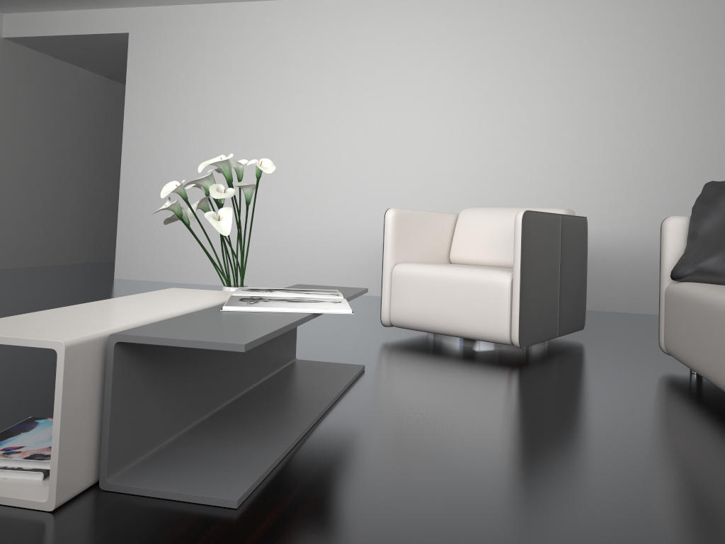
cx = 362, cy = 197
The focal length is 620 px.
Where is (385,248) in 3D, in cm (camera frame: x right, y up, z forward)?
(12, -26, 318)

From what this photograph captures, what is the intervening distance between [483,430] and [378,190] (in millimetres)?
3462

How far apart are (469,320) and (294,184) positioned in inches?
108

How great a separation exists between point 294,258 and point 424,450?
3765 millimetres

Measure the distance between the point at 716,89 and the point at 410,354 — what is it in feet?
11.0

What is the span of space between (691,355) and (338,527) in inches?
67.5

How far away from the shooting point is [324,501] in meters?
1.25

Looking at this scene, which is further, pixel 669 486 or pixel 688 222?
pixel 688 222

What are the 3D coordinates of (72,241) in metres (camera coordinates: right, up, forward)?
(-3.33, -0.51, 7.15)

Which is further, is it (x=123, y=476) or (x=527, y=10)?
(x=527, y=10)

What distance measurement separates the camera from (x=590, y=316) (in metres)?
4.34

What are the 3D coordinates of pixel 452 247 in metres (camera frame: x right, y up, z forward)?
(0.52, -0.29, 3.60)

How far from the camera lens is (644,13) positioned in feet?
15.5

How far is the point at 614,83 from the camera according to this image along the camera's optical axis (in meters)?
4.74

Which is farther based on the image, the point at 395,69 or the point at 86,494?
the point at 395,69

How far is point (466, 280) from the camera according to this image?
2884 millimetres

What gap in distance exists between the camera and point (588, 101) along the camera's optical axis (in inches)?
188

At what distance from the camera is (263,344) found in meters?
2.13

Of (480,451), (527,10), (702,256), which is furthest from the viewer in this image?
(527,10)

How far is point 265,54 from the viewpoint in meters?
5.43

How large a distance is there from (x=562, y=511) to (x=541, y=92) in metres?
4.02

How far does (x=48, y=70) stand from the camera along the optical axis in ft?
22.0

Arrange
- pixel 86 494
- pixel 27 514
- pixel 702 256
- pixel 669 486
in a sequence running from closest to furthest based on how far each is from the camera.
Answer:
pixel 27 514
pixel 86 494
pixel 669 486
pixel 702 256
